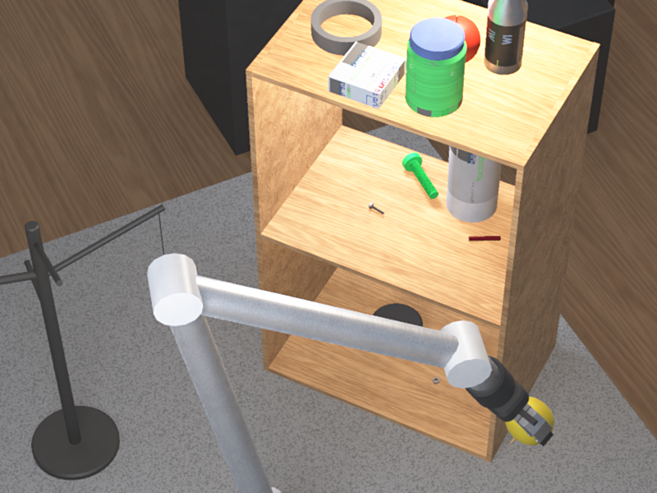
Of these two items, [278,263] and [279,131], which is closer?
[279,131]

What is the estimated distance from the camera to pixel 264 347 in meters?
2.633

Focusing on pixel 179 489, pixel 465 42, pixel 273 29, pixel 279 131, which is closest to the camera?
pixel 465 42

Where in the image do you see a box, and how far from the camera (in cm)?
[366, 75], 215.7 cm

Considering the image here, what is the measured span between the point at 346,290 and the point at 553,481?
1.610ft

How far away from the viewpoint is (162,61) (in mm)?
4198

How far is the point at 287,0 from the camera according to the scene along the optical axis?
369.4 cm

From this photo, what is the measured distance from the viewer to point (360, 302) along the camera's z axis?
2.761 metres

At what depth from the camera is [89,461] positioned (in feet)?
8.340

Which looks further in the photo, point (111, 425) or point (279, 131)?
point (111, 425)

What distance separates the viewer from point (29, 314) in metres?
2.760

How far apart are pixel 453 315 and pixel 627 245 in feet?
3.703

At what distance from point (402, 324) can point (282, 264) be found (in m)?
0.549

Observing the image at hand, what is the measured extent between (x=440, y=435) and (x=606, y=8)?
148.8 cm

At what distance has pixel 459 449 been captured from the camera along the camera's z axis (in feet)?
8.421

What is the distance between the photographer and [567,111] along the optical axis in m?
2.194

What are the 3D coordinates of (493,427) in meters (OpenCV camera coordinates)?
(0.247, 0.271, 2.485)

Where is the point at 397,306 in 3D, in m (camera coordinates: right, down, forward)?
(0.112, 0.097, 2.709)
